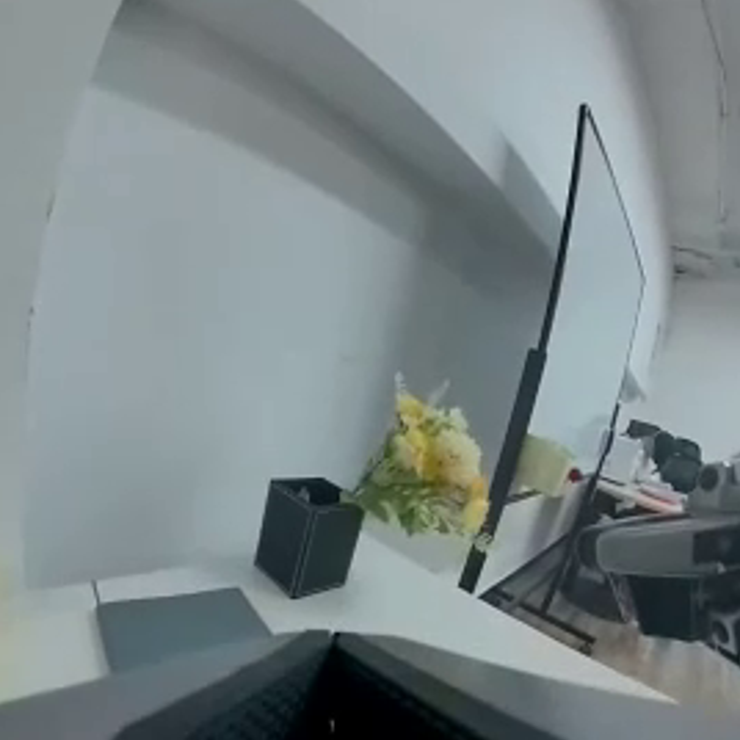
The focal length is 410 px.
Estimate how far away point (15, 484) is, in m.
0.324
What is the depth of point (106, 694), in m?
0.066
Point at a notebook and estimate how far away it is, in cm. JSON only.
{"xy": [178, 625], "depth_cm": 36.3}
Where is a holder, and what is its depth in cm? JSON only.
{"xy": [307, 537], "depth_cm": 45.3}
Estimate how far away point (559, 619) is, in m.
1.794
